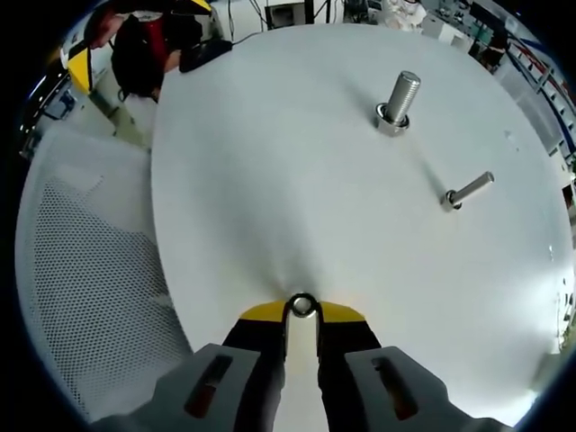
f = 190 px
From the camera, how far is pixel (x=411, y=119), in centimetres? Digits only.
16.3
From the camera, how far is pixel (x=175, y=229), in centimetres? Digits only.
14.3
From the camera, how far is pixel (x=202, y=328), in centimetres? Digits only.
11.9
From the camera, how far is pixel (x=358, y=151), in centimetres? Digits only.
15.2
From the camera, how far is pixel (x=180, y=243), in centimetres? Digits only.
14.0
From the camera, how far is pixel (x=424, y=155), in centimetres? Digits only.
14.9
